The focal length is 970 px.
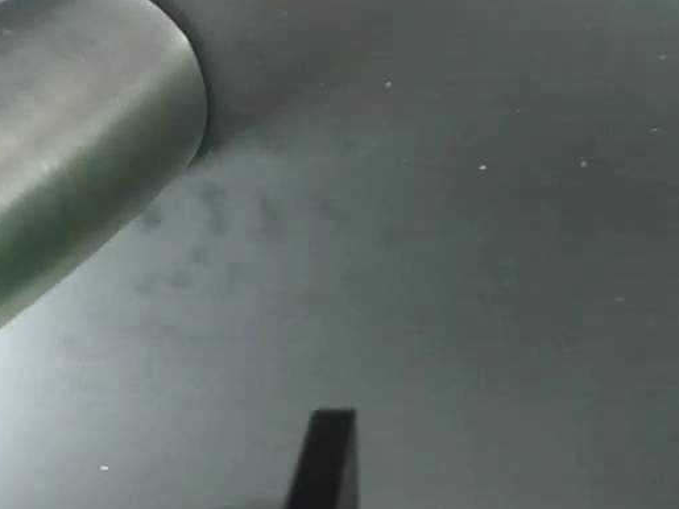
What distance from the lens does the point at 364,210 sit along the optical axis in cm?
47.2

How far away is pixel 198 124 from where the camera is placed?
1.482ft

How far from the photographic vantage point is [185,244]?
49.7 cm

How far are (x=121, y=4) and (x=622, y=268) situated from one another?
0.253 m

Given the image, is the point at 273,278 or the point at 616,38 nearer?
the point at 616,38

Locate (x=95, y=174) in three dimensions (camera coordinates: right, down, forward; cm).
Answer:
(-8.4, -2.7, 35.4)

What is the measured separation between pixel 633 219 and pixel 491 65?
99mm

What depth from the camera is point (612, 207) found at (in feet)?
1.470

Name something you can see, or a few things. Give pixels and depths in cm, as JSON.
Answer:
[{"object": "jar", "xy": [40, 99], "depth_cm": 33.8}]

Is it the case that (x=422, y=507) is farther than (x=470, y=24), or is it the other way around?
(x=422, y=507)

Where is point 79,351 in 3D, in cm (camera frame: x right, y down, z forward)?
(-13.9, 5.3, 53.6)

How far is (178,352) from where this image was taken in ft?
1.726

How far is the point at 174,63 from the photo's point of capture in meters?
0.429

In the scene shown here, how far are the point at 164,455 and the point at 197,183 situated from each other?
0.170 metres

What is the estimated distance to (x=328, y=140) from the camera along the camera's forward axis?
461 mm

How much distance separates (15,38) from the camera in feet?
1.164

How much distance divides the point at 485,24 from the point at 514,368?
0.175m
